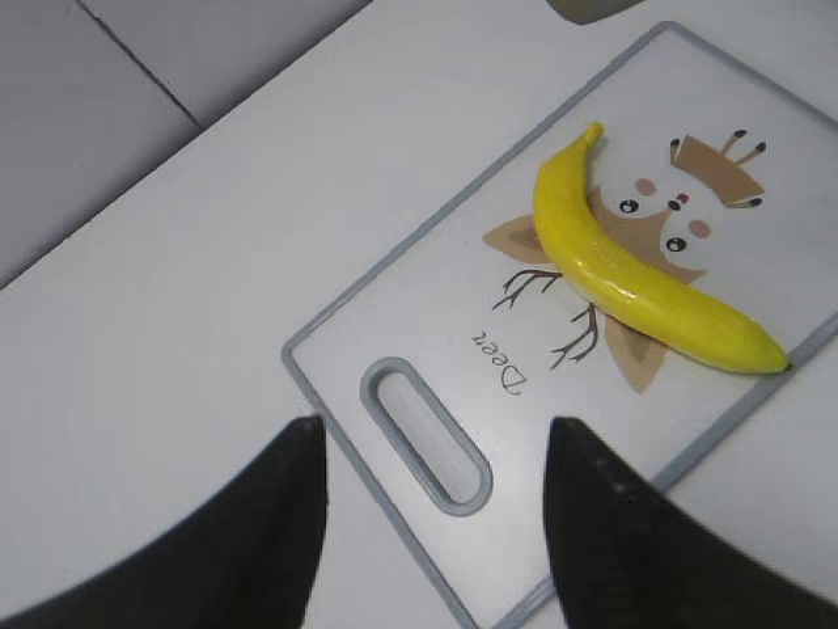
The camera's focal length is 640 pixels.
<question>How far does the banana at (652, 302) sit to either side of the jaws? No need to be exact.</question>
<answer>Right by 12 centimetres.</answer>
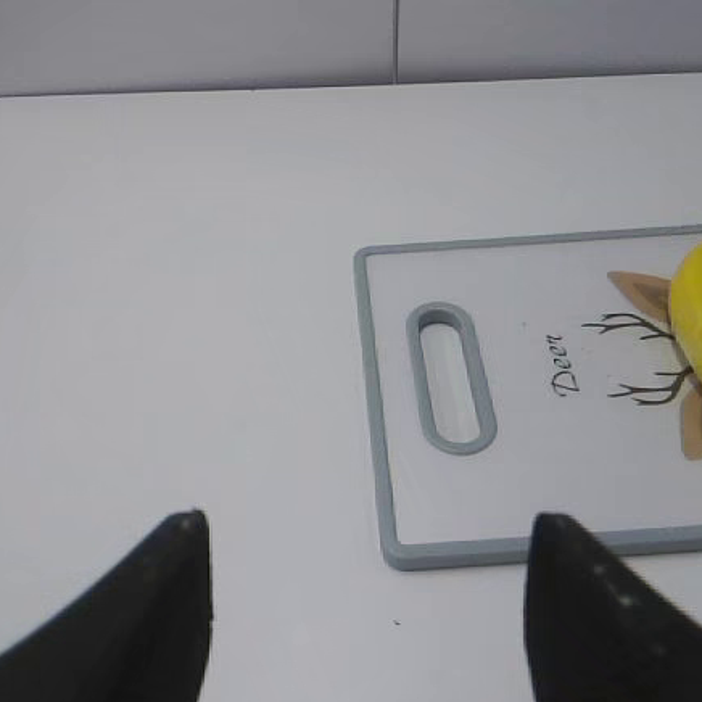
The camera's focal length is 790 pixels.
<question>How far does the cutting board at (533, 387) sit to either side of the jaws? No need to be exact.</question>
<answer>Right by 10 centimetres.</answer>
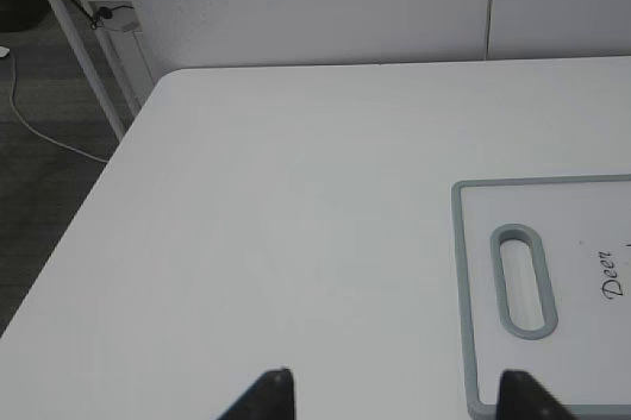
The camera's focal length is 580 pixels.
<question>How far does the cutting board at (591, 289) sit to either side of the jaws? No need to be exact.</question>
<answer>Right by 15 centimetres.</answer>
